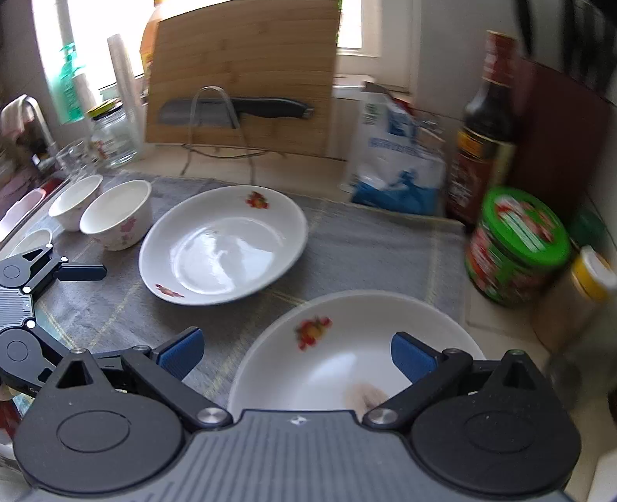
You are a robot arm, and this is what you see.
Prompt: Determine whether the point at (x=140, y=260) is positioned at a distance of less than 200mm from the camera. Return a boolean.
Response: False

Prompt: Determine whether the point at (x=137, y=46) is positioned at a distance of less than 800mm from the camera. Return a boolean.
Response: True

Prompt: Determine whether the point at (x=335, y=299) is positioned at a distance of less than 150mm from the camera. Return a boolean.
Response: False

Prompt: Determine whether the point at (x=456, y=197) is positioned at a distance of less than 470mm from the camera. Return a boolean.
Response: True

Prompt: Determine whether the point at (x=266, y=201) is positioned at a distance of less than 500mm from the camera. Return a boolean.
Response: True

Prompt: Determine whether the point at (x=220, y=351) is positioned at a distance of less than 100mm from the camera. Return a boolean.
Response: False

